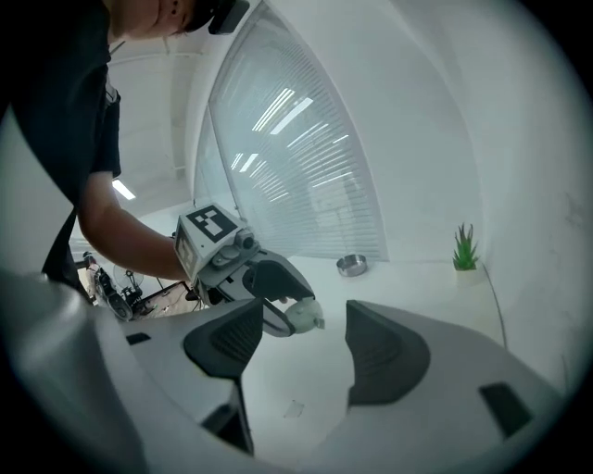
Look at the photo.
**Question:** How far away does the point at column 290, row 151 sit from the point where this was shot, in centimetres? Digits only.
**Answer:** 56.4

**Question:** Farther one, the point at column 193, row 281 or the point at column 338, row 125?
**Answer:** point at column 338, row 125

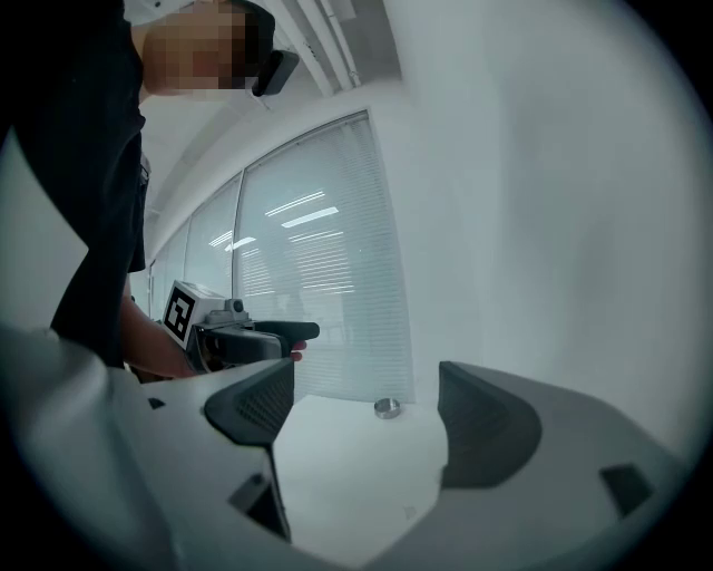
**Question:** How far away does the point at column 372, row 259 sit from the point where this was shot, in centimetres? Digits only.
**Answer:** 72.4

**Question:** Farther one, the point at column 305, row 405 or the point at column 475, row 318?
**Answer:** point at column 305, row 405

